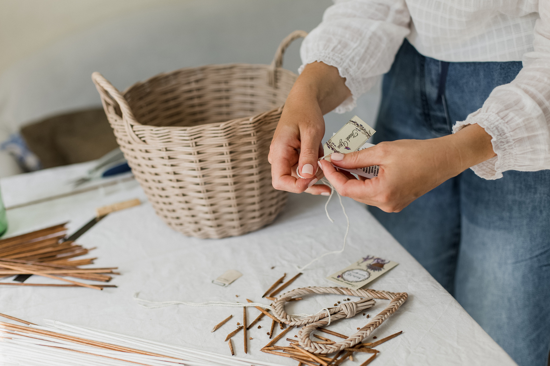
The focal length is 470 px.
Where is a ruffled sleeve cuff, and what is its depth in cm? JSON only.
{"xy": [345, 74], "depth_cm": 57.8}
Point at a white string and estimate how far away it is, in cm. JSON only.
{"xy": [215, 304], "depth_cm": 50.9}
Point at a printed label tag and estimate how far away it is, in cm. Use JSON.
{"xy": [362, 272], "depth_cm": 53.2}
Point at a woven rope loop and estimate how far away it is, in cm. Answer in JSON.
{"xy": [337, 314], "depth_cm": 47.0}
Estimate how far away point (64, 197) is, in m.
0.78
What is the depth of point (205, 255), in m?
0.59
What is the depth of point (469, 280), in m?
0.68
